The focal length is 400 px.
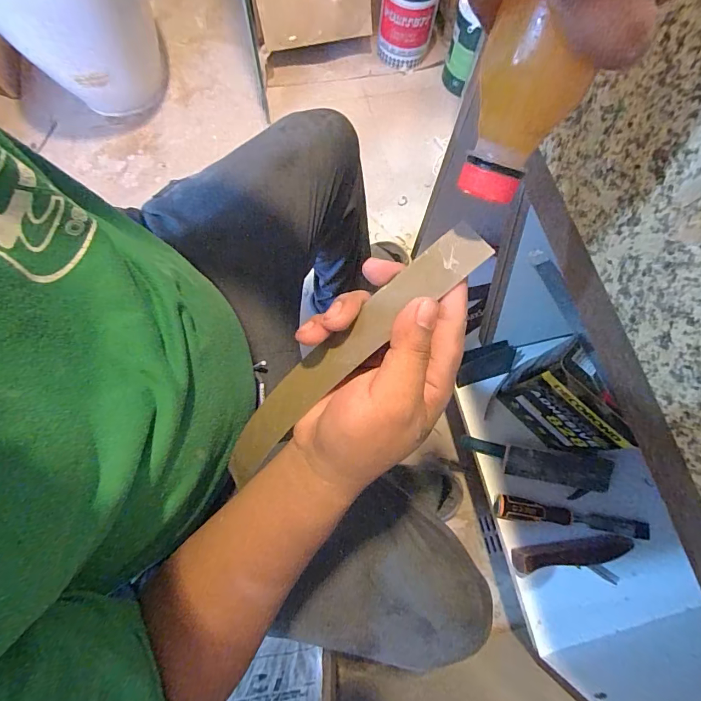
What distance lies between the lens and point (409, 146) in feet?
3.948

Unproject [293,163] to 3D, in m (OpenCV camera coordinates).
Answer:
(-0.072, -0.236, 0.503)

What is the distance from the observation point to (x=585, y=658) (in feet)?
2.049

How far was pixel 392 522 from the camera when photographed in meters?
0.426

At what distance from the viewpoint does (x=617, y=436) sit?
56.9 centimetres

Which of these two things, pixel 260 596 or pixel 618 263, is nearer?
pixel 260 596

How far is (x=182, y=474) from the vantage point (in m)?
0.310

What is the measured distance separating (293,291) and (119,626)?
34.2cm

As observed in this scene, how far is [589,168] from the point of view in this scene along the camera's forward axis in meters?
0.301

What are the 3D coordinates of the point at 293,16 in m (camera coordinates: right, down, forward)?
(-0.168, -0.977, 1.165)

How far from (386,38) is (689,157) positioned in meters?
1.310

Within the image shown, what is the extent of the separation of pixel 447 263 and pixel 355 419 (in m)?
0.102

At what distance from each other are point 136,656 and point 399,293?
283 millimetres

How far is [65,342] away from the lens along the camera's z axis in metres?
0.243

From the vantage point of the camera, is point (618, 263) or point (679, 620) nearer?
point (618, 263)

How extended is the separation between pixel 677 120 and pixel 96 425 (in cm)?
39.3

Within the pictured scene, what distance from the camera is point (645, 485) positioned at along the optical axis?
2.412 ft

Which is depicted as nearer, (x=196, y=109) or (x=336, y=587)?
(x=336, y=587)

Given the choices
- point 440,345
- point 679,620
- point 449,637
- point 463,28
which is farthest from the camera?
point 463,28

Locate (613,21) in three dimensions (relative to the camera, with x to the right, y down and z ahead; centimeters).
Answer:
(9.5, -11.9, 14.4)

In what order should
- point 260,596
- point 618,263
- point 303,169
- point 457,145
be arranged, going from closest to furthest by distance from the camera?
point 260,596 < point 618,263 < point 303,169 < point 457,145

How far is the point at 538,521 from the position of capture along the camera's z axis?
709mm

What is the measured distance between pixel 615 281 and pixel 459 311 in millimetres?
159
